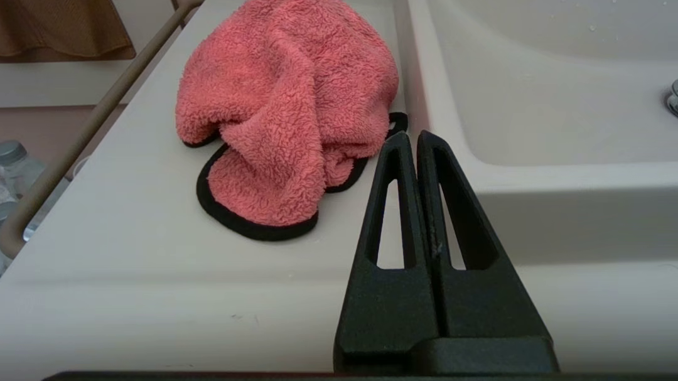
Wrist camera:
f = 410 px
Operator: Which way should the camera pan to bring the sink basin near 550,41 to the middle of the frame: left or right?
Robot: Right
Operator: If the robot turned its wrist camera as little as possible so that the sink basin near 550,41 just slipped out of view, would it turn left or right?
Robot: Left
